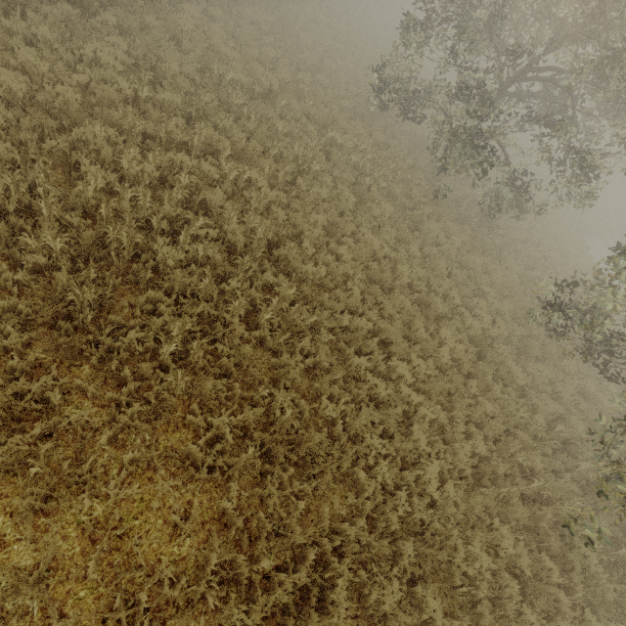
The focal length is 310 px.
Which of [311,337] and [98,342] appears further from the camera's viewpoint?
[311,337]

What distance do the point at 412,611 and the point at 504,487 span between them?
4035mm

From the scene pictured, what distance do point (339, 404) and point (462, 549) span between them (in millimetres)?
3125

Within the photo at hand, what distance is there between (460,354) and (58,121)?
10936mm

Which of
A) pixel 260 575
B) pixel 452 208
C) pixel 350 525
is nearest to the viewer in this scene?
pixel 260 575

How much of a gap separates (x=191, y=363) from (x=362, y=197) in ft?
28.1

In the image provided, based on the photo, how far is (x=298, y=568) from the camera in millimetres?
4430

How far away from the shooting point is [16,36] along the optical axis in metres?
7.41

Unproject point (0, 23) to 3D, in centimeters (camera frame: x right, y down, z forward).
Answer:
(-696, -644, 697)

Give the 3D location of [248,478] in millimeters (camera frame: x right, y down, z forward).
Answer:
(-1004, 2599, 4906)

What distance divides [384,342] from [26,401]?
695cm

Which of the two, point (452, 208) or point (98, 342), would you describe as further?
point (452, 208)

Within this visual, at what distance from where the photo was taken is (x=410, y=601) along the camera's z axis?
5.11 m

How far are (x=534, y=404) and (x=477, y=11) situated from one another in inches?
577

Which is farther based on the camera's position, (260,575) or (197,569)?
(260,575)

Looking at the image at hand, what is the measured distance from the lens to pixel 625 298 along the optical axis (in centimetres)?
770

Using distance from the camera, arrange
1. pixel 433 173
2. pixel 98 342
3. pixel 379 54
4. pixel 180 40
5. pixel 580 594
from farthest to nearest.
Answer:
pixel 379 54 → pixel 433 173 → pixel 180 40 → pixel 580 594 → pixel 98 342

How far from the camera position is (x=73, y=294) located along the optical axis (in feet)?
14.8

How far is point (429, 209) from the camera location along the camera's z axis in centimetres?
1341

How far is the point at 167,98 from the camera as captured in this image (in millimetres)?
8258

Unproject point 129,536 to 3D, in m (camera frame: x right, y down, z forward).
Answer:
(-2.29, 2.79, 3.90)

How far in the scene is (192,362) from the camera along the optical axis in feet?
17.8

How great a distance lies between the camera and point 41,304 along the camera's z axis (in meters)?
4.63
